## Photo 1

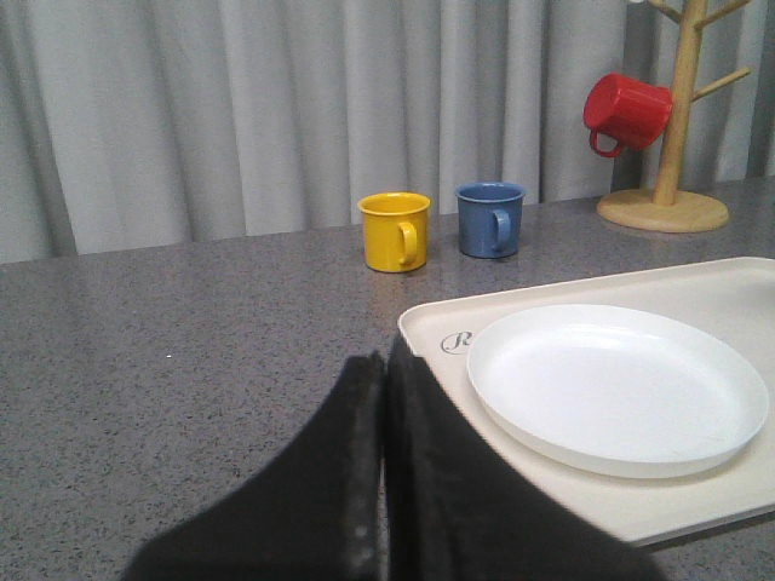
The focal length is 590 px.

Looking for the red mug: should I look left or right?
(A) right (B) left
A

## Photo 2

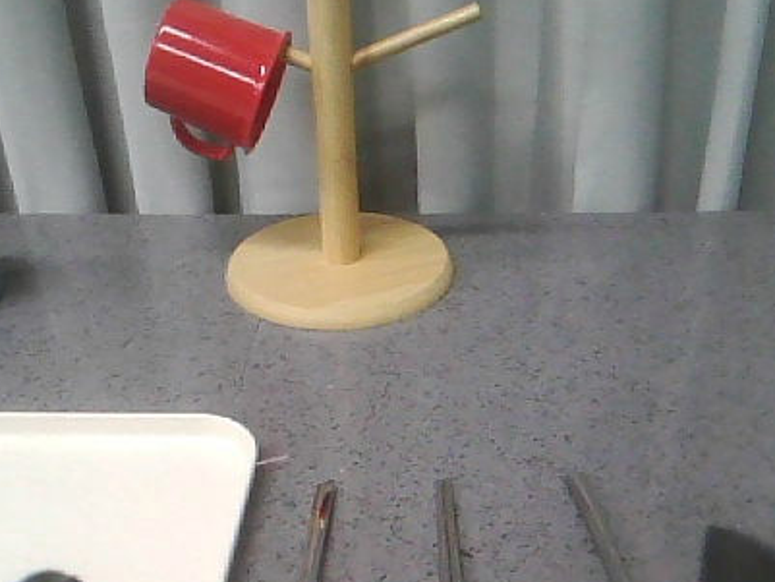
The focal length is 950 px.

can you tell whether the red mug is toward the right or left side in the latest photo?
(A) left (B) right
A

